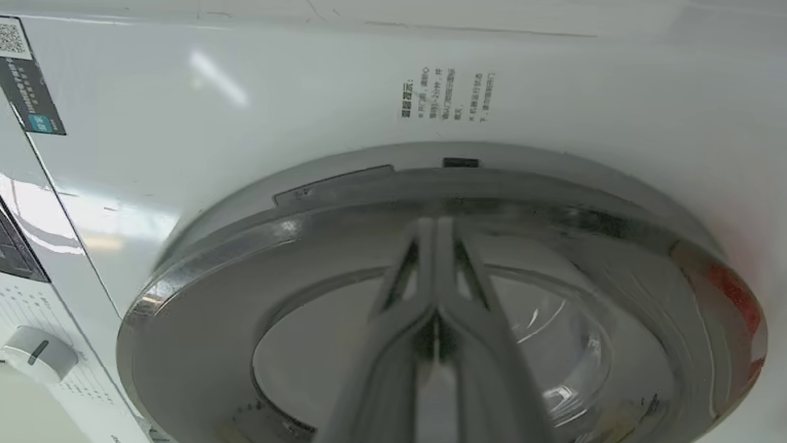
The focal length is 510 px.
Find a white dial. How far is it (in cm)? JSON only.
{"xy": [37, 353], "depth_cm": 39.0}
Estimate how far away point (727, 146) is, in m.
0.29
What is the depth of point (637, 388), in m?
0.41
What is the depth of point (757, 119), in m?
0.28
